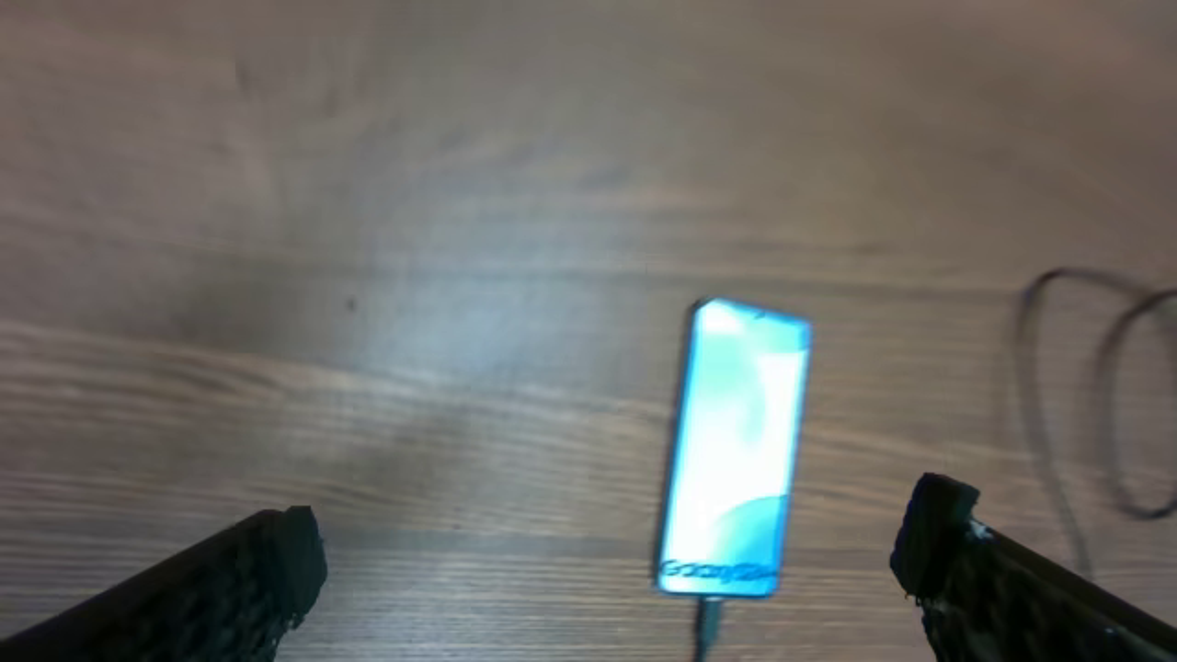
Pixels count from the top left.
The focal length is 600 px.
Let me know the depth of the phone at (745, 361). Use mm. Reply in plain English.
The phone at (745, 361) appears at a camera distance of 332 mm.
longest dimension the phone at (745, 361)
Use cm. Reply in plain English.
The true length of the phone at (745, 361), not its pixel size, is 15.8 cm.
